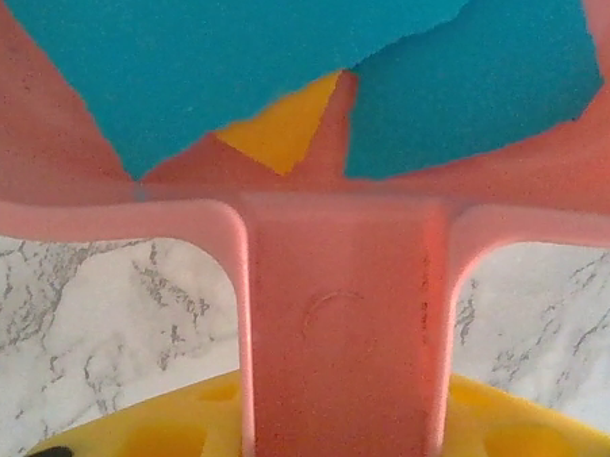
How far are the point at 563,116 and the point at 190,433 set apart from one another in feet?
0.26

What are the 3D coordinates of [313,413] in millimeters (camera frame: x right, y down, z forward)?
(1, 24, 69)

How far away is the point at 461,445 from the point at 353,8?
2.70 inches

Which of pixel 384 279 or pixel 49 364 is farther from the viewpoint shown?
pixel 49 364

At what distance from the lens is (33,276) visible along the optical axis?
113mm

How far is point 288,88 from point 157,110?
0.073 feet

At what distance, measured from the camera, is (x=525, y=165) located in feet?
0.29

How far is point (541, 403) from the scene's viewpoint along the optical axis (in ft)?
0.44

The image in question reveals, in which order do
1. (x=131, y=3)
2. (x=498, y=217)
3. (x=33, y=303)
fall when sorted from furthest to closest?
(x=33, y=303) > (x=131, y=3) > (x=498, y=217)

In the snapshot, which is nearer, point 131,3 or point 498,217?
point 498,217

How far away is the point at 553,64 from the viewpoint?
0.09 metres

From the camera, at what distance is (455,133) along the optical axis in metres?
0.09

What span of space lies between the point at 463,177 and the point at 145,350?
0.08 metres

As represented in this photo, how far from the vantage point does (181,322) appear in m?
0.12

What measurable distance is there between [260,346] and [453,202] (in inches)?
1.19

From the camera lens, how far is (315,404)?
6.9cm

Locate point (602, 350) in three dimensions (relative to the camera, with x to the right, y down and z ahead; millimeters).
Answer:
(74, 31, 127)

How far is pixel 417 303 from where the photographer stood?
65mm

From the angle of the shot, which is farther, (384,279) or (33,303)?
(33,303)

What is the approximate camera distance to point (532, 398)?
0.432 ft

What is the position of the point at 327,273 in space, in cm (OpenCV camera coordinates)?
(0.3, 0.6, 6.5)

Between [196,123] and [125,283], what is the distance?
0.139ft

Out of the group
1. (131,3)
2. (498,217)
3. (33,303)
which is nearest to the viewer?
(498,217)
